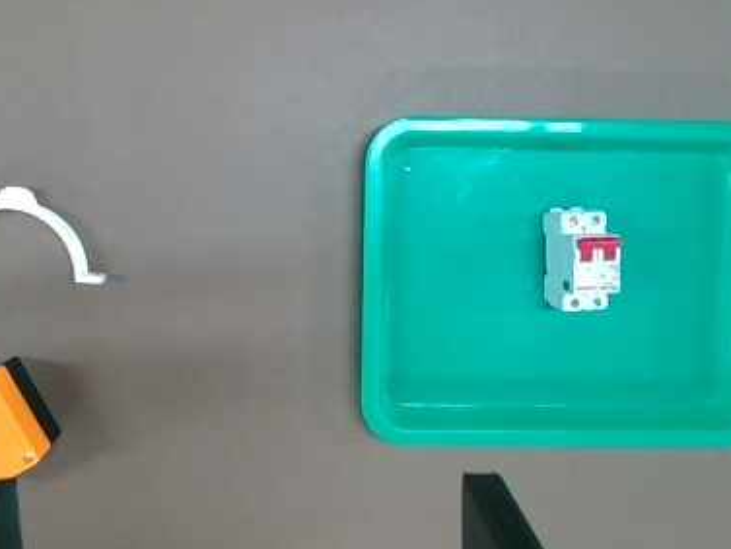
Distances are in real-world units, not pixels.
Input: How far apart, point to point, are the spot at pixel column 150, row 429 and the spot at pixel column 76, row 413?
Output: 6.4 cm.
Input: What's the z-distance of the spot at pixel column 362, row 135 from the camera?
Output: 61.6 cm.
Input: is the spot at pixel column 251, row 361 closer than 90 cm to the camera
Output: Yes.
